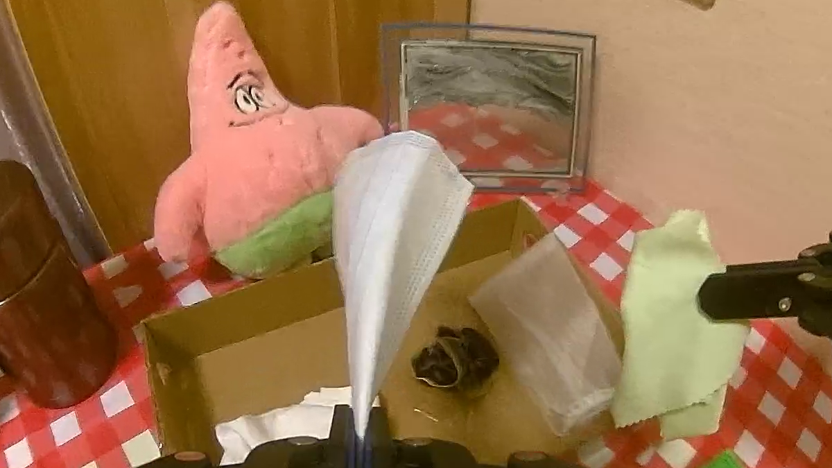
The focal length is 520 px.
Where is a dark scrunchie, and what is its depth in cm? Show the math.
Location: (453, 362)
Edges: (432, 339), (483, 385)
Apparent size = √((483 - 432)² + (385 - 339)²) = 69 px
Physical size ≈ 5.4 cm
Distance = focal length · physical size / apparent size = 520 · 5.4 / 69 = 40.7 cm
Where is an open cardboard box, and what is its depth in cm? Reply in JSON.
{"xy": [211, 338], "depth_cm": 41.3}
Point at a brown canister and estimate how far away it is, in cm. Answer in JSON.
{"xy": [16, 283], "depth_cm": 30.5}
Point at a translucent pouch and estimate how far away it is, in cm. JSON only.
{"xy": [551, 330], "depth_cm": 37.2}
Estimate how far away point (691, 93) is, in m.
0.399
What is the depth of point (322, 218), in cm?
42.5
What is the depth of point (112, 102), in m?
0.414
